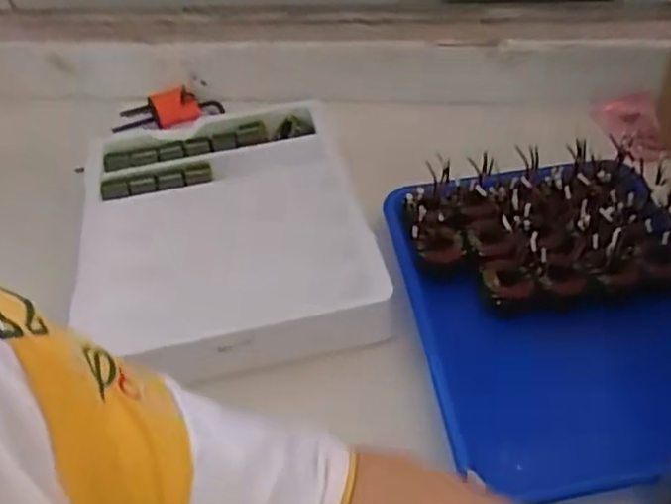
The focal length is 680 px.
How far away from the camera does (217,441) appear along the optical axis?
11.43 inches

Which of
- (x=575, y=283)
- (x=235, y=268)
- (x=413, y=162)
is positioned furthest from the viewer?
(x=413, y=162)

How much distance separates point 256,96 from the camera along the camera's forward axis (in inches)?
34.00

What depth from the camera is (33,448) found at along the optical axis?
0.737 feet

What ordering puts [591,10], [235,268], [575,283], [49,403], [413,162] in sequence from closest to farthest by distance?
[49,403]
[575,283]
[235,268]
[413,162]
[591,10]

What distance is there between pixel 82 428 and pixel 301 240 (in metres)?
0.399

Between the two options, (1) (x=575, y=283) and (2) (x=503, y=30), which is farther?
(2) (x=503, y=30)

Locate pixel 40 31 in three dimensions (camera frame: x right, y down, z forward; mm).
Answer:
(-380, -284, 870)

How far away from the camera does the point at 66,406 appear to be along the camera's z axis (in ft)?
0.799

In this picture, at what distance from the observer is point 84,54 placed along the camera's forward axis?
0.858m

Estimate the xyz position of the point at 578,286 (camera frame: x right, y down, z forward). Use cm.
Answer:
(20.1, 2.8, 56.0)

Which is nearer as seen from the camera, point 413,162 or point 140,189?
point 140,189

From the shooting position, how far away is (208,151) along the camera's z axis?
2.357ft

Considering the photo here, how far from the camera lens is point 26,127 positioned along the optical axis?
904 millimetres

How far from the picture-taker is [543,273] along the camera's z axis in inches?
21.65

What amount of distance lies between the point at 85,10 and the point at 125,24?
2.17 inches

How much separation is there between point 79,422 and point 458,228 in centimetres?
43.2

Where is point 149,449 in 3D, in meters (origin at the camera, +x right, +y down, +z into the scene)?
(-0.072, 0.076, 0.260)

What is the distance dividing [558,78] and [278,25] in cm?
36.0

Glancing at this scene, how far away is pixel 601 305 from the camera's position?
577mm

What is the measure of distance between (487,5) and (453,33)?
0.274ft

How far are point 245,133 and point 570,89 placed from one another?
1.287 feet

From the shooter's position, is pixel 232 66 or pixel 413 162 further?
pixel 232 66
